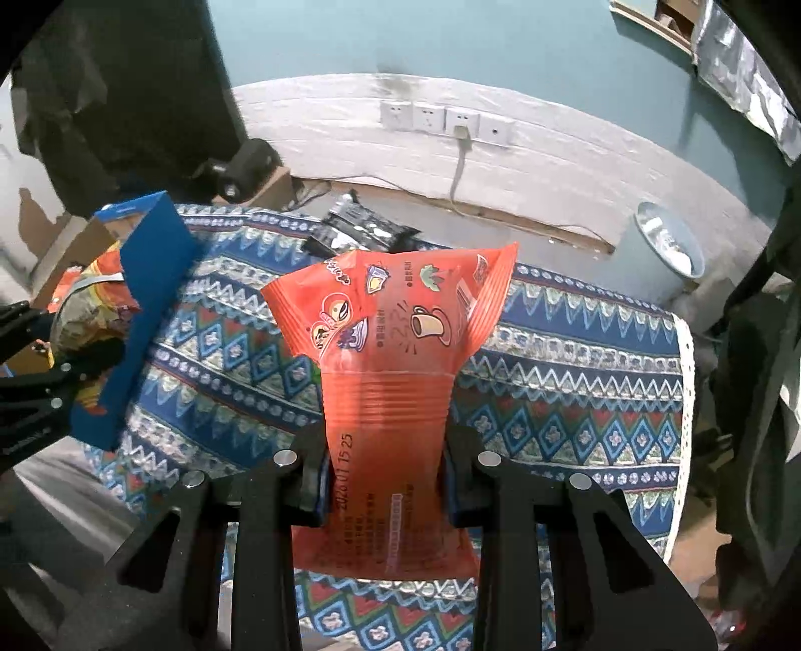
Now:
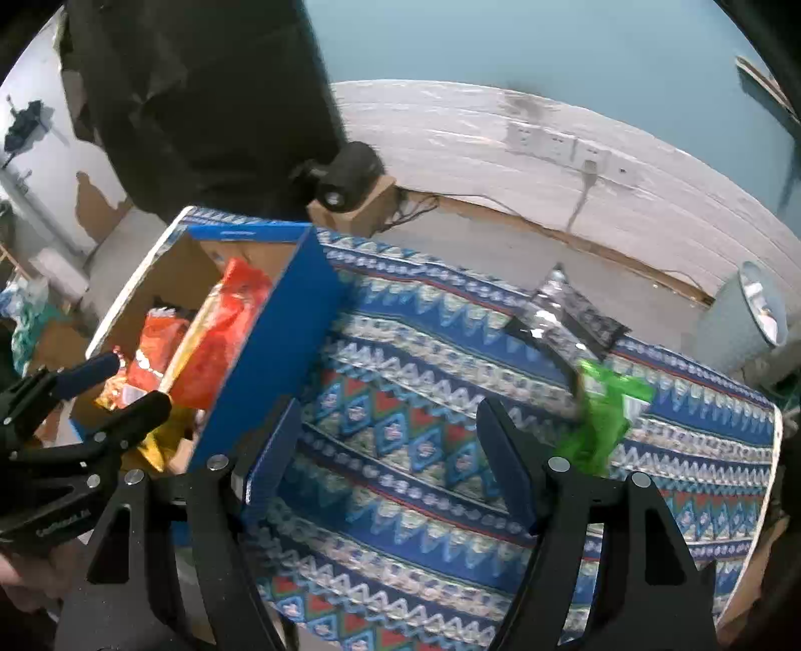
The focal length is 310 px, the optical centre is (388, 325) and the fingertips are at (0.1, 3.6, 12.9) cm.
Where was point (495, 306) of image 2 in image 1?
[301, 234]
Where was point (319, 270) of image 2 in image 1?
[171, 225]
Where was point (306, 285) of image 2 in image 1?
[158, 241]
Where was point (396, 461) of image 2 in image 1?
[213, 363]
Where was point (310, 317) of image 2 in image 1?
[164, 266]
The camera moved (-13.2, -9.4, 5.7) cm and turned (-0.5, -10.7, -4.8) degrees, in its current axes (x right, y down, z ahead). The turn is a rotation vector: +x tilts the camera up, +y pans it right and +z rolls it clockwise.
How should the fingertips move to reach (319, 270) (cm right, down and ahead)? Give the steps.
In image 1: (171, 225)
Lens distortion: too large to triangulate
Estimated depth ≈ 28.2 cm
Right of the camera ≈ -6.5 cm
Down from the camera ≈ -5.2 cm
Offset = (right, down, depth) − fingertips = (-6.5, -5.2, 28.2) − (0.1, 3.6, 12.9) = (-6.6, -8.8, 15.3) cm
Would the fingertips close on that exact spot? no
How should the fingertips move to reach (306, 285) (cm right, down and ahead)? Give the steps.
In image 1: (158, 241)
Lens distortion: too large to triangulate
Estimated depth ≈ 26.6 cm
Right of the camera ≈ -7.3 cm
Down from the camera ≈ -3.6 cm
Offset = (right, down, depth) − fingertips = (-7.3, -3.6, 26.6) − (0.1, 3.6, 12.9) = (-7.4, -7.2, 13.7) cm
Would the fingertips close on that exact spot? no
